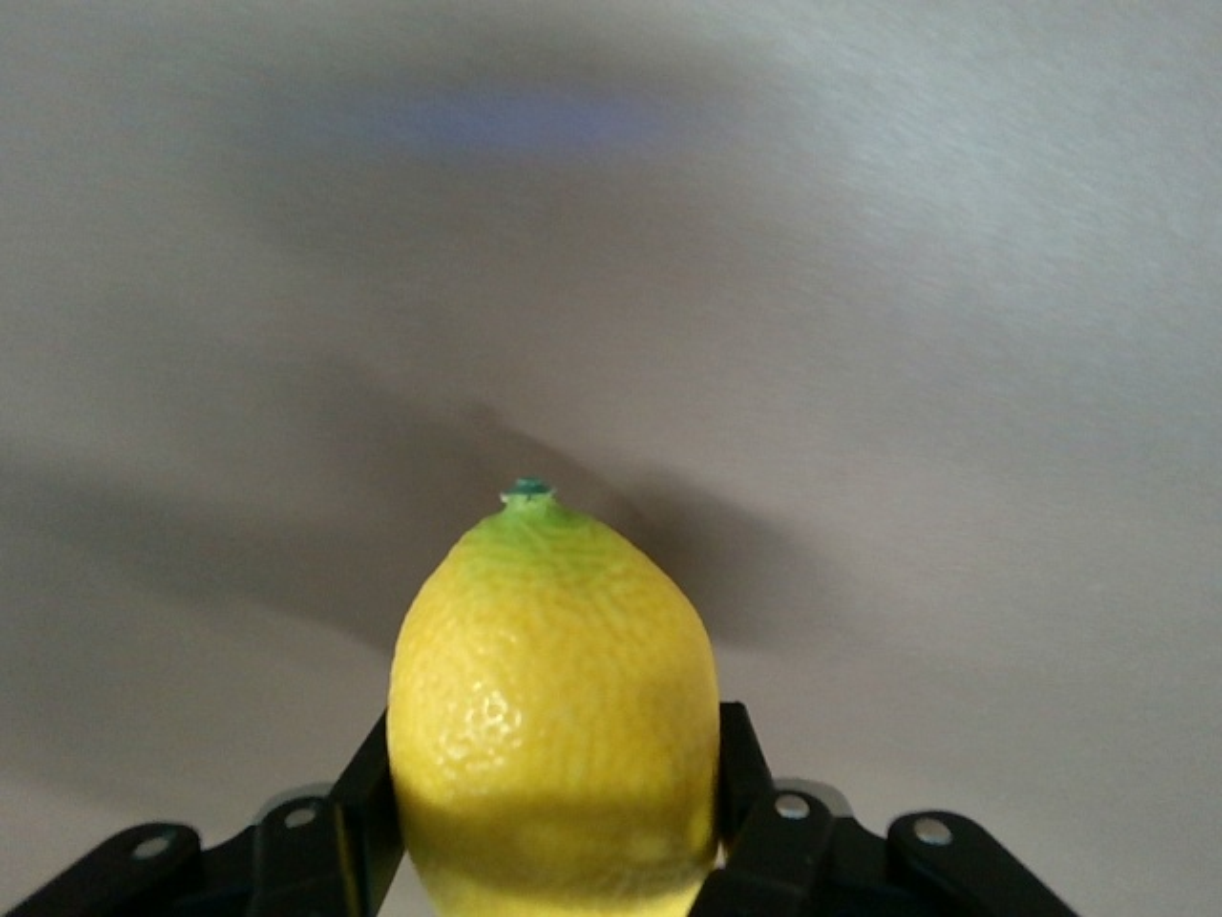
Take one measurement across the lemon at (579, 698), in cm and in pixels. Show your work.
True size ≈ 5.4 cm
Edge pixels: (388, 698), (716, 698)
Size in the image = 716 - 388 = 328 px
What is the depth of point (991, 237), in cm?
13.4
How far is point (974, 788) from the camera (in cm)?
18.7
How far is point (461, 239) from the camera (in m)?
0.143
